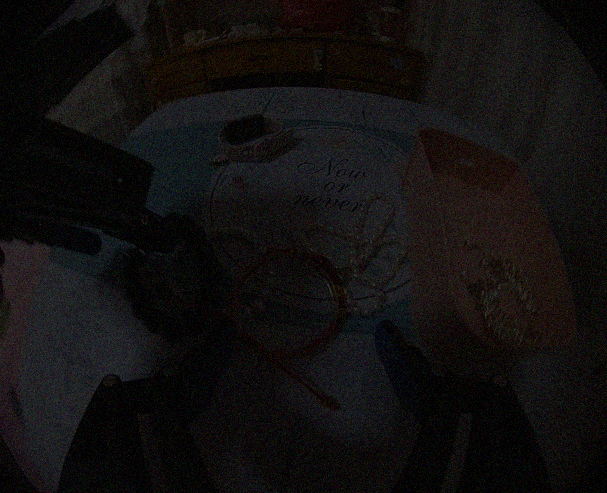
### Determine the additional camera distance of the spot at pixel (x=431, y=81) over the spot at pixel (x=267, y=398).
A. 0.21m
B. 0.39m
B

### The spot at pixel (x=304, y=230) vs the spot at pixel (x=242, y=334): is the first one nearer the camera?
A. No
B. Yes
A

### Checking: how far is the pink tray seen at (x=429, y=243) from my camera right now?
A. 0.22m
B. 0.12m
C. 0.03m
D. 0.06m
B

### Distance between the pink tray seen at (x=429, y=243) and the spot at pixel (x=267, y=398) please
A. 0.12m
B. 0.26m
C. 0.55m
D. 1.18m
A

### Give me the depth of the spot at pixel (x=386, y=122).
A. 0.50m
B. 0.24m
B

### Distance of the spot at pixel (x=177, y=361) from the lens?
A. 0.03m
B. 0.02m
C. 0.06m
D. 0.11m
D

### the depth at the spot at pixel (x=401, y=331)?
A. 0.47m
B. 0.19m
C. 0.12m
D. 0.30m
C

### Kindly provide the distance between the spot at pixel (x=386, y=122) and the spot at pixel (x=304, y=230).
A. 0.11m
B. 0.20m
B

